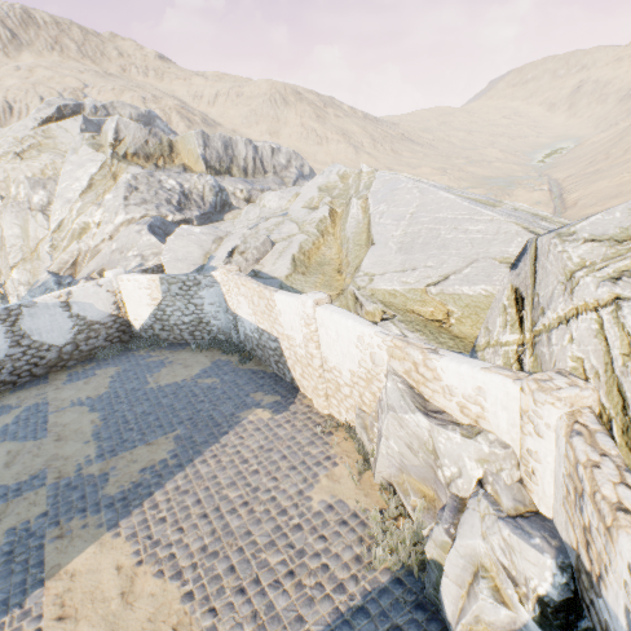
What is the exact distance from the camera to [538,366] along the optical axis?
683 centimetres

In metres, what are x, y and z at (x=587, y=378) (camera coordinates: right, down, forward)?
(3.95, 0.90, 5.73)

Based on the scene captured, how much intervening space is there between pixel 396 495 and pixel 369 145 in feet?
250

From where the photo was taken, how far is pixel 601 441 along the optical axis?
4.36 meters

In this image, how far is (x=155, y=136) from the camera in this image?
36.3m

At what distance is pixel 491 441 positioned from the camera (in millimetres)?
6188

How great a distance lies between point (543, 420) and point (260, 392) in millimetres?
9184

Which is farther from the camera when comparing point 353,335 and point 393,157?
point 393,157

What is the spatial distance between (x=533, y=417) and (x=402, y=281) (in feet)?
22.6

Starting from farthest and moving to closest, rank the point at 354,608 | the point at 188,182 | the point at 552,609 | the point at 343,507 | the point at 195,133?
the point at 195,133 > the point at 188,182 > the point at 343,507 > the point at 354,608 > the point at 552,609

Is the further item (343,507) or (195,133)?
(195,133)

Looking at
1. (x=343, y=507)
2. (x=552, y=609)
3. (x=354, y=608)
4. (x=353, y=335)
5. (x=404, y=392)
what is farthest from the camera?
(x=353, y=335)

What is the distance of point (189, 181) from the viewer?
31481mm

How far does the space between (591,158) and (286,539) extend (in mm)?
74800

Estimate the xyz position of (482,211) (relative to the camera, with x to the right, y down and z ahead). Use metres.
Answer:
(5.24, -3.26, 12.38)

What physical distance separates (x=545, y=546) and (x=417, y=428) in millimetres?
2603

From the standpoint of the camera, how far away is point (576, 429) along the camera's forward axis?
460cm

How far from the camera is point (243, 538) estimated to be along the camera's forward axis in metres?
7.91

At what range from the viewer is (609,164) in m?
53.0

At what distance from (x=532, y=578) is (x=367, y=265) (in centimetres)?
986

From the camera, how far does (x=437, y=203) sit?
46.9ft

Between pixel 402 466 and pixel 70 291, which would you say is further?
pixel 70 291

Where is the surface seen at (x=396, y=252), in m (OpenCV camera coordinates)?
(2.67, -2.07, 13.24)
